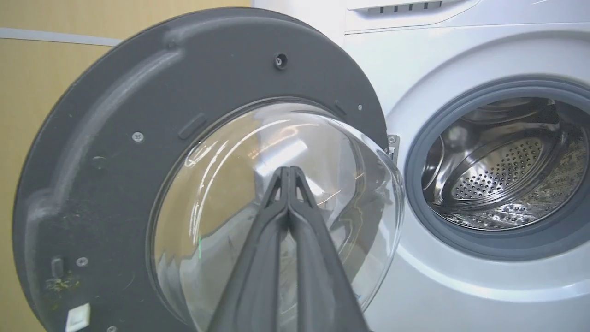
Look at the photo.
The camera sees the washing machine at (460, 56) at a depth of 35.1cm.
Measured from the camera, the spot at (534, 226) is 40.4cm away.
Seen from the camera, the spot at (342, 79) lies at a depth of 28.2cm.
From the viewpoint of this photo, the spot at (336, 51) is 26.3cm away.
Along the camera's viewing axis, the spot at (129, 44) is 16.2cm out.
A straight line from the spot at (152, 219) to the washing machine at (460, 56) would be 47.8cm long.
